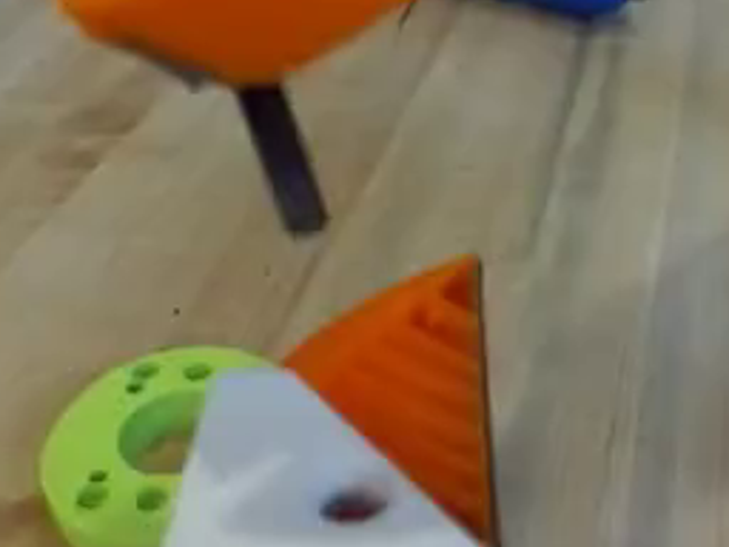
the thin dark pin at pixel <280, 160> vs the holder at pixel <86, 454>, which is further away Out of the thin dark pin at pixel <280, 160> and the holder at pixel <86, 454>, the one further from the camera is the holder.
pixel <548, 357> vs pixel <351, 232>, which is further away Out of pixel <548, 357> and pixel <351, 232>, the one further from the camera is pixel <351, 232>.
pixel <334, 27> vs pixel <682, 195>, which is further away Out of pixel <334, 27> and pixel <682, 195>, the one further from the camera is pixel <682, 195>.
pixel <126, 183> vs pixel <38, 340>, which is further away Out of pixel <126, 183> and pixel <38, 340>, the one further from the camera is pixel <126, 183>.
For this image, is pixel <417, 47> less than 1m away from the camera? Yep.
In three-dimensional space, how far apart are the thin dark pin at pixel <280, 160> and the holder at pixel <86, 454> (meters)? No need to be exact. The straight-line distance between the thin dark pin at pixel <280, 160> and the holder at pixel <86, 454> is 0.28m.
